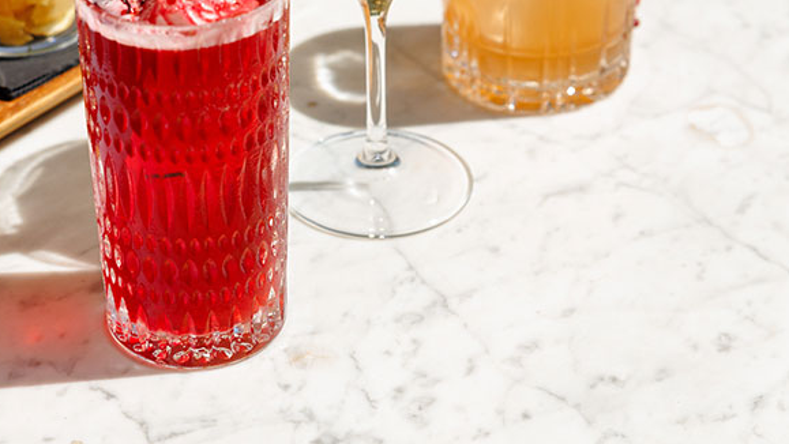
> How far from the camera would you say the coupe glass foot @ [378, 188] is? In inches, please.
31.9 inches
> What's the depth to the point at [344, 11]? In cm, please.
92.1 centimeters
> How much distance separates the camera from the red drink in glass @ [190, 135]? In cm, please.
69.7 centimeters
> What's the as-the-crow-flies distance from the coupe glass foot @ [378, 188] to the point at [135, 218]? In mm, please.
126 millimeters
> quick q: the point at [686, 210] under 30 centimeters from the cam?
Nope
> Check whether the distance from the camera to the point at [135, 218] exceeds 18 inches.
Yep
